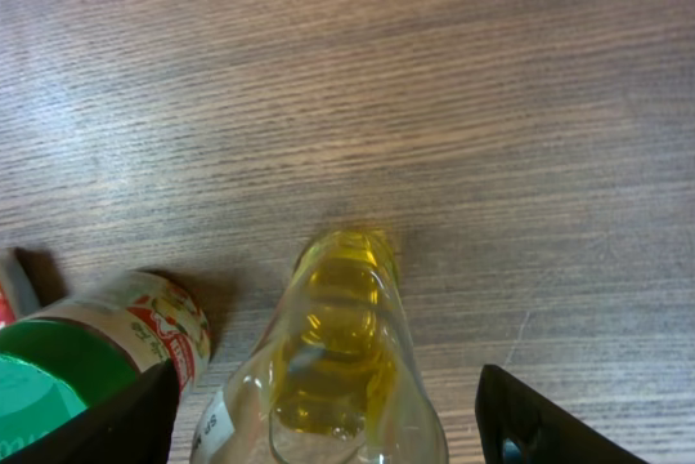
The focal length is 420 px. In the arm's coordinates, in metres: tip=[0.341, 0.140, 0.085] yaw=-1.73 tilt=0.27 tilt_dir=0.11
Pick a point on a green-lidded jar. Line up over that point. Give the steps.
Green-lidded jar: pixel (63, 358)
Going straight down, the gripper lands at: (342, 272)
Offset right in the picture: about -0.079 m
Offset up in the picture: about -0.008 m
Picture right, in the arm's axes = (cos(yaw), sin(yaw)) = (cos(-1.73), sin(-1.73)) = (-0.159, -0.987)
Picture up, in the arm's axes = (-sin(yaw), cos(yaw)) = (0.987, -0.159)
Move = offset right * picture right + offset up * picture up = -0.079 * (-0.159, -0.987) + (-0.008) * (0.987, -0.159) = (0.005, 0.079) m
New position = tip + move = (0.341, 0.140) + (0.005, 0.079) = (0.346, 0.219) m
Length of the move = sqrt(0.005^2 + 0.079^2) = 0.079 m
Lined up already (within 0.02 m)? 0.079 >= 0.02, so no
